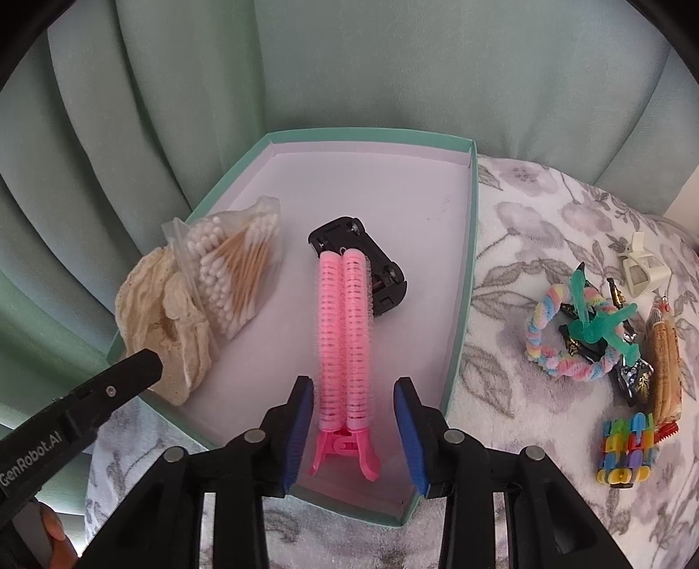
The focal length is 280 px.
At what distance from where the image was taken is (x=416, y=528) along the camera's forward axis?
0.316 feet

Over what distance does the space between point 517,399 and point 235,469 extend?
14.4 cm

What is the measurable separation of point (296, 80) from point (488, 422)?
0.342m

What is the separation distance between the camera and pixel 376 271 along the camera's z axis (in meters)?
0.156

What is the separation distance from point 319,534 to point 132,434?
160mm

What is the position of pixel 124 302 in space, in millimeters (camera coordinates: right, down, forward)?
(-171, 9, 159)

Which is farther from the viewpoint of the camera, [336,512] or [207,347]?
[207,347]

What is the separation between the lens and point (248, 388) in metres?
0.153

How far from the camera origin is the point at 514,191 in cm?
21.7

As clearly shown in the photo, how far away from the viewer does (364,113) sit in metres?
0.256

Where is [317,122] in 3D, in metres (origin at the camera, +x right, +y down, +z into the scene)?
(-0.037, -0.190, 0.282)

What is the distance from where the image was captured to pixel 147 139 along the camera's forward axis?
6.73 inches

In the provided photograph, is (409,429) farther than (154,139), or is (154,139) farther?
(154,139)

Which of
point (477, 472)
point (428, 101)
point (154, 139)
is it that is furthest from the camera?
point (428, 101)

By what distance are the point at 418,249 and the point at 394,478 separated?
0.147 metres

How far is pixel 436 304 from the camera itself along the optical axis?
0.165 metres

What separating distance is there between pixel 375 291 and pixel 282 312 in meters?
0.066

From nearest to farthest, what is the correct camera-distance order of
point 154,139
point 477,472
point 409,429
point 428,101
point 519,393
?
point 477,472 < point 409,429 < point 519,393 < point 154,139 < point 428,101

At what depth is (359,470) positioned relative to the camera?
0.119 m

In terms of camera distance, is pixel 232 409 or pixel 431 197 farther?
pixel 431 197

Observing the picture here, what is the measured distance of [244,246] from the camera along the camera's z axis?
15.8cm

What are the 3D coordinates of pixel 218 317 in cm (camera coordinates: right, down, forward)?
(-7.8, 1.8, 15.2)

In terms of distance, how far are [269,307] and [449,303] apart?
0.118 m
